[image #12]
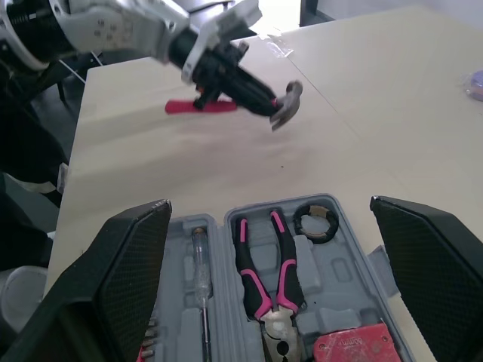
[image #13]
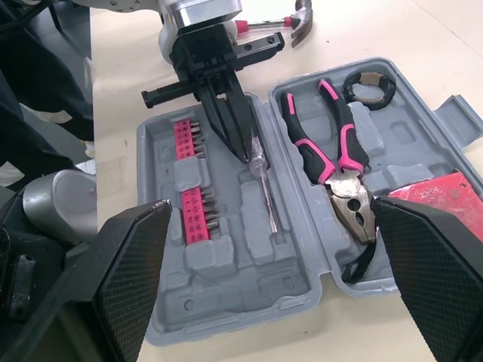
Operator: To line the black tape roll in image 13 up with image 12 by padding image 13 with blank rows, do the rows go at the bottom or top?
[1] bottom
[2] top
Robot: [2] top
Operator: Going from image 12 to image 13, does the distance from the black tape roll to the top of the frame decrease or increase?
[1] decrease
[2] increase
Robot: [1] decrease
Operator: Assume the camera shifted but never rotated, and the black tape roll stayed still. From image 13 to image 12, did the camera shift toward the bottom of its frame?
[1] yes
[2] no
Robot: [2] no
